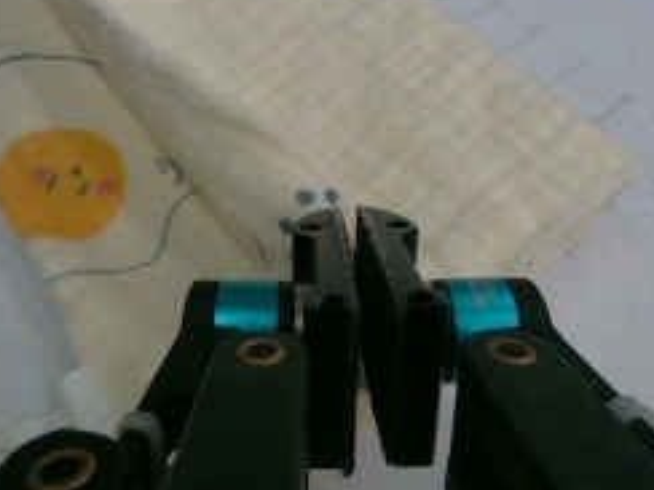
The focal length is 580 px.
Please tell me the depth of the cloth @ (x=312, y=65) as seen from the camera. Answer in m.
0.184 m.
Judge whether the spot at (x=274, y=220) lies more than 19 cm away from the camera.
No.
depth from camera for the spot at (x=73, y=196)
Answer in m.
0.144 m.
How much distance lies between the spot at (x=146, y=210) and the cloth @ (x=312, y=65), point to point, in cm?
7.6 cm.
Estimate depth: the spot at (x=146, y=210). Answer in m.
0.142 m.
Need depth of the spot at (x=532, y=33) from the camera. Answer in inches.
8.3 in.
